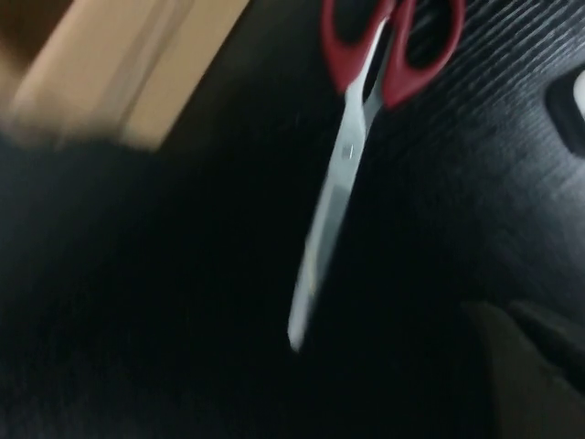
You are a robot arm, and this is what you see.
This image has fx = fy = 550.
the spot at pixel (302, 298) depth: 10 in
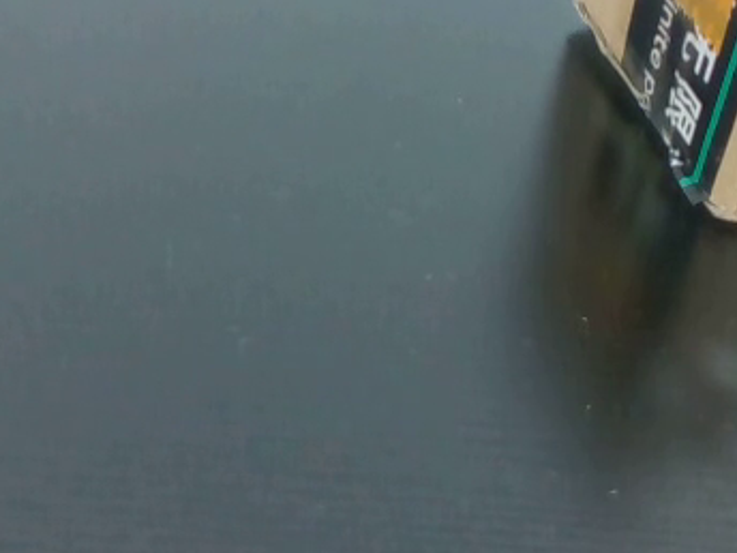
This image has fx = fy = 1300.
the spot at pixel (630, 412) depth: 12 in
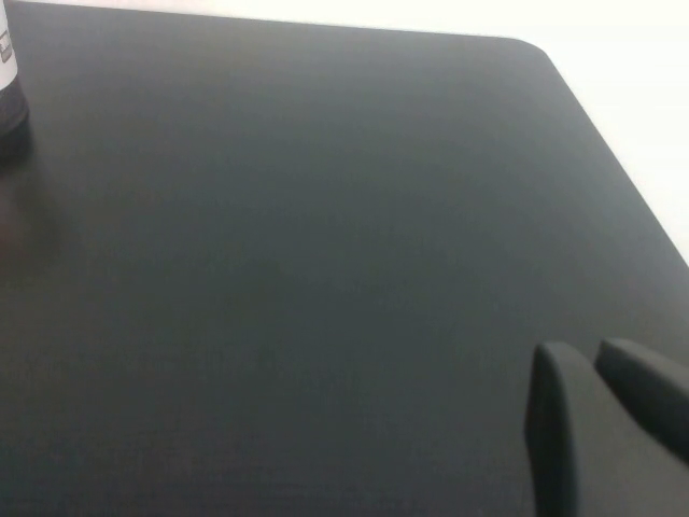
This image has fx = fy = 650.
the spot at pixel (516, 413) depth: 11 in
